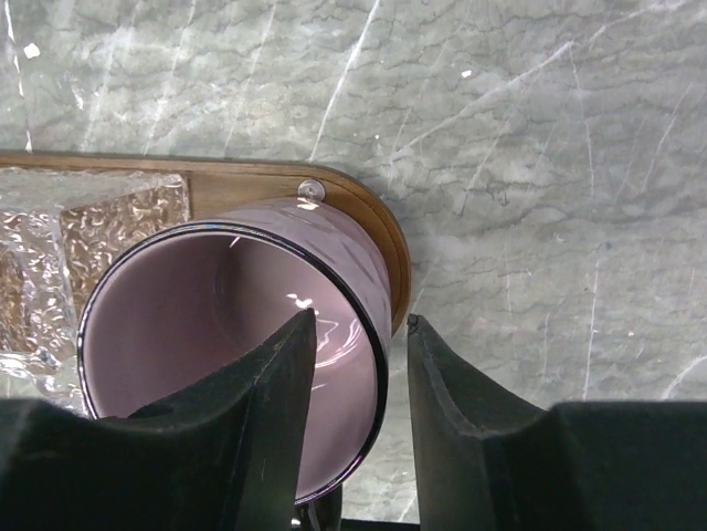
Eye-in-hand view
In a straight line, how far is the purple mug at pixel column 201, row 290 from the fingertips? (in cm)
That's about 7.7 cm.
